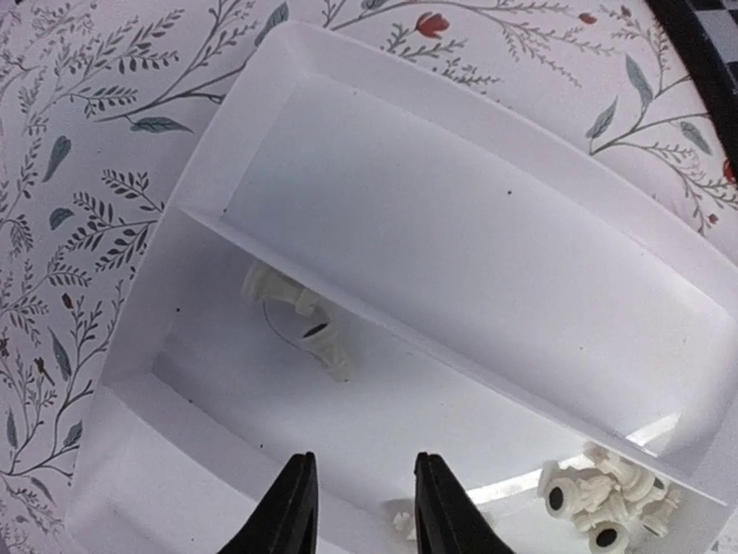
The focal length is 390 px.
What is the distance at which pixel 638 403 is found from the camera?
0.444 feet

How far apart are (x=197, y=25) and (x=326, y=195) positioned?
126 mm

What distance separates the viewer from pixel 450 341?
0.147m

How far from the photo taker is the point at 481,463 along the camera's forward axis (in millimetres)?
143

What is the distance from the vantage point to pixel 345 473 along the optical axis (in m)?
0.149

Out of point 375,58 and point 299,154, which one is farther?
point 299,154

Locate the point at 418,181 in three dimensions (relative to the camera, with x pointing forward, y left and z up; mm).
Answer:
(150, -20, 35)

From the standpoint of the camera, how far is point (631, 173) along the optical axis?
141mm

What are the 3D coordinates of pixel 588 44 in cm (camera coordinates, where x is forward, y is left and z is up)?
(14.4, -10.5, 10.7)

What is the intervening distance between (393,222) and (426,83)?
0.054 meters

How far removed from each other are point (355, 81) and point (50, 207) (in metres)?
0.188

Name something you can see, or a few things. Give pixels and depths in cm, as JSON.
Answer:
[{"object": "white tray", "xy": [462, 231], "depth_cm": 14.7}]

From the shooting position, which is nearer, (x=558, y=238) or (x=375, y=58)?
(x=375, y=58)

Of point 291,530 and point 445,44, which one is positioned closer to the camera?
point 291,530

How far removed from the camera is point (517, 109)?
148 millimetres

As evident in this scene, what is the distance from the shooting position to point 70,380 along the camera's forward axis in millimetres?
172

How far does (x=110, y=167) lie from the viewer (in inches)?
6.78

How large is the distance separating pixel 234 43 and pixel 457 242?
0.144 metres
